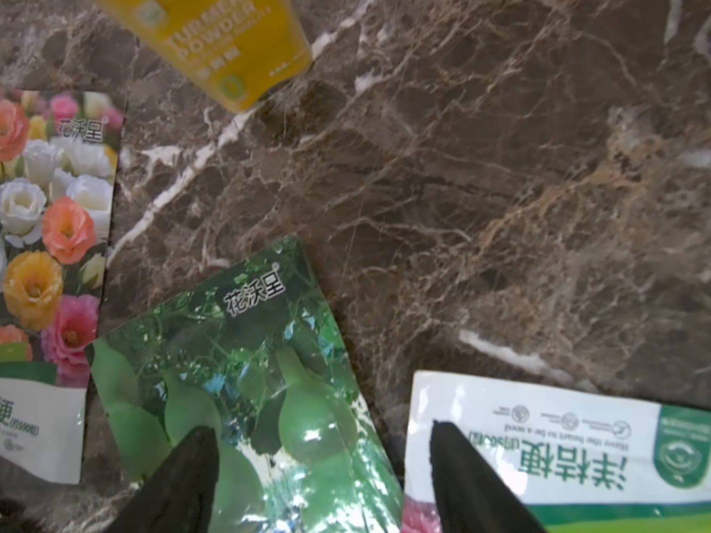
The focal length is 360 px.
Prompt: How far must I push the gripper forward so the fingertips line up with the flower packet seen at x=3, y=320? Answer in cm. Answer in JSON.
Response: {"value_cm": 8.2}

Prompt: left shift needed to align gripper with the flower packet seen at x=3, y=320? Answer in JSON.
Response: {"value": true}

